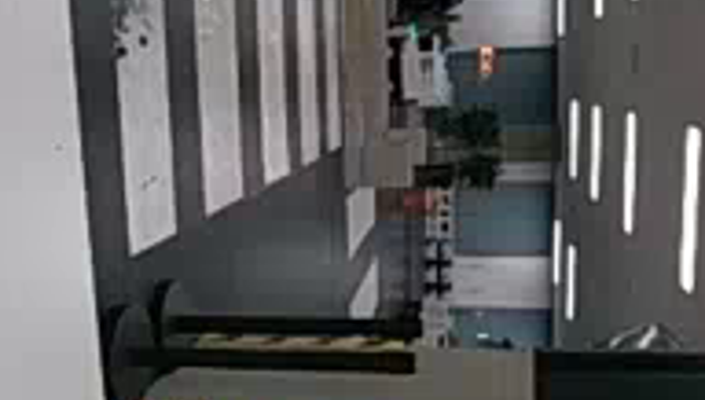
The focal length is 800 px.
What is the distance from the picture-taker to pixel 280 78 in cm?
443.7

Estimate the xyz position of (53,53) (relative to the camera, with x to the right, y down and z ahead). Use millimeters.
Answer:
(-221, -108, 571)

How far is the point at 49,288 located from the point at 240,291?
3.160m

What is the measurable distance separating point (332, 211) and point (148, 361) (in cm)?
375.1

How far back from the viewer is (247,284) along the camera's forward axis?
12.564ft

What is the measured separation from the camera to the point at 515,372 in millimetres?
2753

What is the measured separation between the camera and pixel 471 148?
14.290 m

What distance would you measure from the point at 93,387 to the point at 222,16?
9.743 ft

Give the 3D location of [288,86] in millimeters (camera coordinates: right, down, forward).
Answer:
(-385, -660, 4640)

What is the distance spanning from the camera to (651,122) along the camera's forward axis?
7531 millimetres

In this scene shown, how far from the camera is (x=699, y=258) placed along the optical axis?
6002 millimetres

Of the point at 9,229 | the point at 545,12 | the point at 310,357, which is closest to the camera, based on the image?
the point at 9,229

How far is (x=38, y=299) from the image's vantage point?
54.8 centimetres

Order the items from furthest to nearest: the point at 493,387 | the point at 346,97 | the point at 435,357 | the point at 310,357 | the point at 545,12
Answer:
the point at 545,12, the point at 346,97, the point at 435,357, the point at 493,387, the point at 310,357

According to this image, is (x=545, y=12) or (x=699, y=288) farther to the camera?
(x=545, y=12)

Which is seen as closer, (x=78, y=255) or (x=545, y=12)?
(x=78, y=255)

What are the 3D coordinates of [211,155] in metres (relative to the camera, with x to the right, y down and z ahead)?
(-0.591, -0.181, 3.268)

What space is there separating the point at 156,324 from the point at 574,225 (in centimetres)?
1045.0

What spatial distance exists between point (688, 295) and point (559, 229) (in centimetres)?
777.0

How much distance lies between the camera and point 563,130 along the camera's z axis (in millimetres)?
13986

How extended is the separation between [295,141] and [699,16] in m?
3.287

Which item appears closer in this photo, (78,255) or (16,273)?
(16,273)

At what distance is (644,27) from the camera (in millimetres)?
7908
